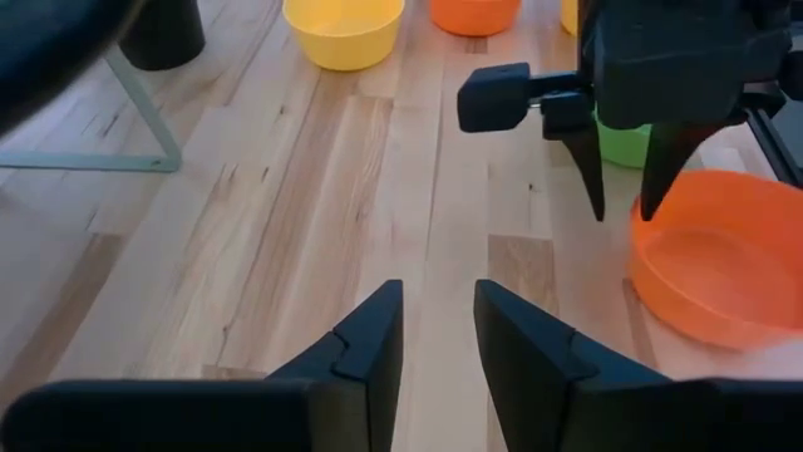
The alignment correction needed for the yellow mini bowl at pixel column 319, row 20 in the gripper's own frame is 10 centimetres to the left and 12 centimetres up.
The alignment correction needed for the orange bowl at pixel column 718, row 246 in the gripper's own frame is 21 centimetres to the right and 5 centimetres down.
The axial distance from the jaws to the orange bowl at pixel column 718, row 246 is 17 centimetres.
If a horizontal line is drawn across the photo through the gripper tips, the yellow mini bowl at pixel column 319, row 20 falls above it.
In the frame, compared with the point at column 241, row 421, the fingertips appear higher.
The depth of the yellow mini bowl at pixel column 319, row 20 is 43 centimetres.
